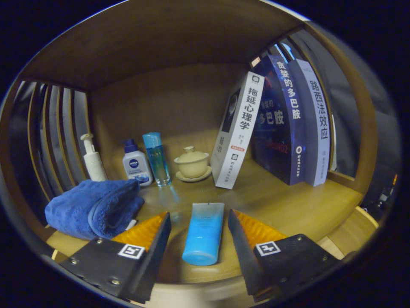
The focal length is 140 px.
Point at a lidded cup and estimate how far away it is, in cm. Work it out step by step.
Location: (191, 162)
Opposite edges: (179, 156), (207, 170)
Apparent span = √((207 − 179)² + (170 − 156)²) = 31 px
Actual span ≈ 6.9 cm
Distance from the camera = focal length × actual span / apparent span = 140 × 6.9 / 31 = 31.2 cm
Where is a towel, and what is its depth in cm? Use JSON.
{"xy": [94, 207], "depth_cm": 12.1}
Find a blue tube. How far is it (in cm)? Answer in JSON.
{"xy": [203, 233], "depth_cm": 11.3}
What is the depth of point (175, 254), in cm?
11.2
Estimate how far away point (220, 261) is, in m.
0.10
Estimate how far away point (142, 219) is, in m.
0.18
